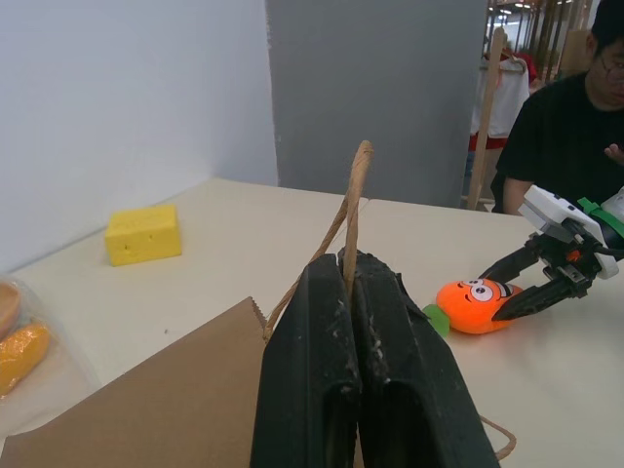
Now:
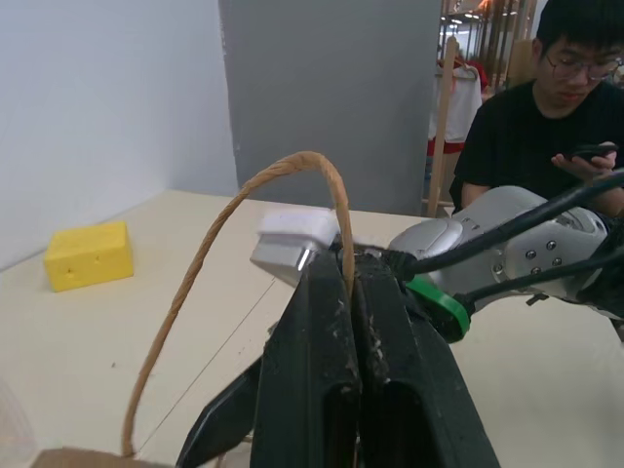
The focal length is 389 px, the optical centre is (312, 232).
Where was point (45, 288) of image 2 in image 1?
[104, 262]
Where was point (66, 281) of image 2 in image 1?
[123, 256]
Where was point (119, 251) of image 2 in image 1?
[170, 231]
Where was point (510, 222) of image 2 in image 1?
moved
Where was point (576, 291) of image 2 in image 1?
moved
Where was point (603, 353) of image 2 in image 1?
out of view
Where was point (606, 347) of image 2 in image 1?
out of view
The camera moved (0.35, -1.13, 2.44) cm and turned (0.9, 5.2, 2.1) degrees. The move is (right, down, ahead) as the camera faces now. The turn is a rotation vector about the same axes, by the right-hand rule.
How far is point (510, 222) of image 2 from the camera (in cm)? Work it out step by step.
Same point in image 1: it moved, so can't triangulate
Depth ≈ 16.2 cm
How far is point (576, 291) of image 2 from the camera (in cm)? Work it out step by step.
Same point in image 1: it moved, so can't triangulate
Depth ≈ 22.1 cm
